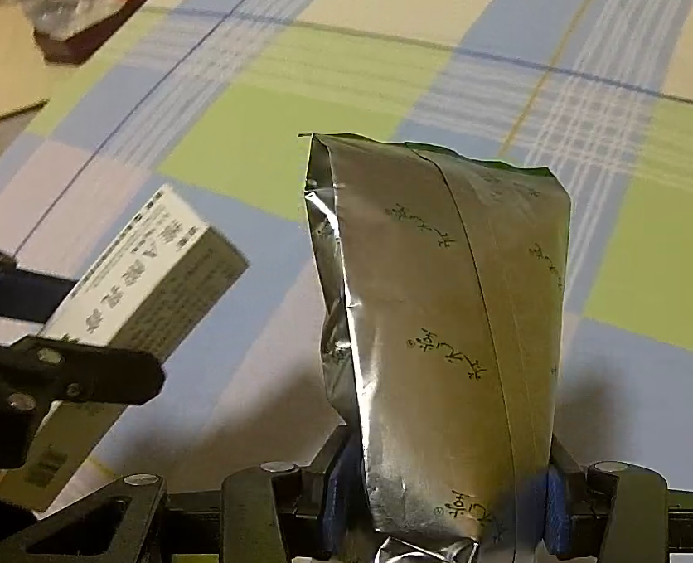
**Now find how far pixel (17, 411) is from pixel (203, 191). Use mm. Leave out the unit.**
231

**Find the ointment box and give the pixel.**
(145, 289)

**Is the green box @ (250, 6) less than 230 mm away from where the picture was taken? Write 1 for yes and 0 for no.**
Green box not visible.

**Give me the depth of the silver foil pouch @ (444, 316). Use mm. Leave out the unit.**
104

